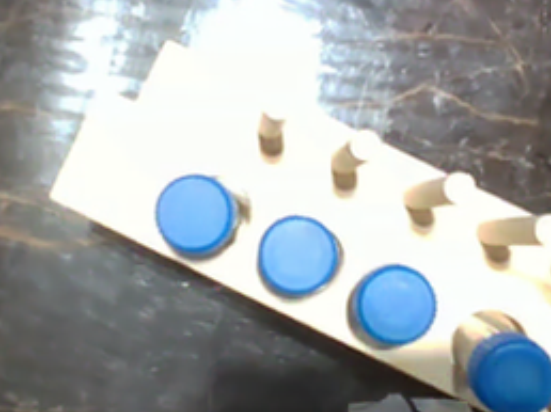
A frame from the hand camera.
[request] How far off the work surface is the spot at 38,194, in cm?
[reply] Roughly 0.0 centimetres.
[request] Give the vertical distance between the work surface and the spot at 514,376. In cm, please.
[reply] Roughly 11.2 centimetres.
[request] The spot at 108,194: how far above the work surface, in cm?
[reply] Roughly 8.5 centimetres.
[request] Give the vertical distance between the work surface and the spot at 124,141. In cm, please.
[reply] Roughly 8.4 centimetres.
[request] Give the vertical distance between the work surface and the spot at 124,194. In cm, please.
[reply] Roughly 8.5 centimetres.
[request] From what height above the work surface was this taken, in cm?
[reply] Roughly 35.4 centimetres.
